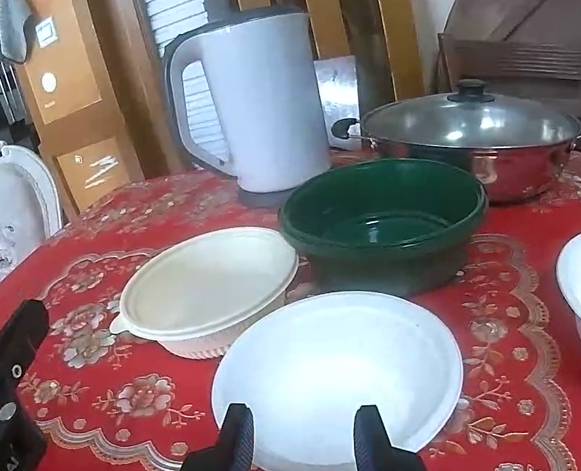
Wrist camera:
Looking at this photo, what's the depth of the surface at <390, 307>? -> Close to 24.3 centimeters.
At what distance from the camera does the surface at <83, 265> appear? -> Depth: 52.2 centimeters.
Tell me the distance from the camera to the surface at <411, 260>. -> Somewhere near 28.4 centimeters.
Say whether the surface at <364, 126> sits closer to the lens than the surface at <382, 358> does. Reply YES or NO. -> NO
